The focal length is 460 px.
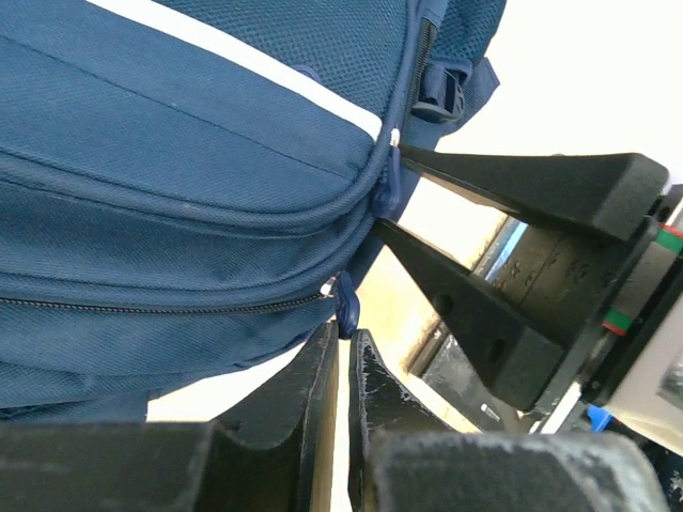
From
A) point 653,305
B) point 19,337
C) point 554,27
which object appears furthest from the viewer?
point 554,27

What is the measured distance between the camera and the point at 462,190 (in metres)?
0.170

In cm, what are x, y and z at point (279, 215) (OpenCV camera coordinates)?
(-2.0, -1.3, 15.5)

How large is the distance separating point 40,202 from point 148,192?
27mm

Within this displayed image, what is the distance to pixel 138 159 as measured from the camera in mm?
139

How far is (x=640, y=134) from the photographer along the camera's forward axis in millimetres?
444

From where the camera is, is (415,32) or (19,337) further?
(415,32)

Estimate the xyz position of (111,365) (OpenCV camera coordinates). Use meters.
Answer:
(-0.072, 0.034, 0.149)

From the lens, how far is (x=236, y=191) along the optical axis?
15.1cm

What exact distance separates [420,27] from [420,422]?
0.170 metres

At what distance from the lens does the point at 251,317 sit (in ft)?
0.551

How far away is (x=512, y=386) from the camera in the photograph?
0.392ft

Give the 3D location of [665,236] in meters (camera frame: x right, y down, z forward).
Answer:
(0.081, -0.005, 0.109)

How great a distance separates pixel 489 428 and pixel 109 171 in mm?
317

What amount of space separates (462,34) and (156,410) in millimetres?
255

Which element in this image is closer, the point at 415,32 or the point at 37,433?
the point at 37,433

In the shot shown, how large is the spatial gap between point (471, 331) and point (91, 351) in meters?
0.117

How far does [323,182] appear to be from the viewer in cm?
16.5

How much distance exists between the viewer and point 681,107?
1.486 ft

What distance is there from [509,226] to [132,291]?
285mm

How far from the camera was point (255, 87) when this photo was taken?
0.155 m

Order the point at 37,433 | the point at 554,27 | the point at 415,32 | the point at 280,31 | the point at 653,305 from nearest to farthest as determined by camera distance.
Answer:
the point at 37,433 → the point at 653,305 → the point at 280,31 → the point at 415,32 → the point at 554,27

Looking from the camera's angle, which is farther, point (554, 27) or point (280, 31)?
point (554, 27)
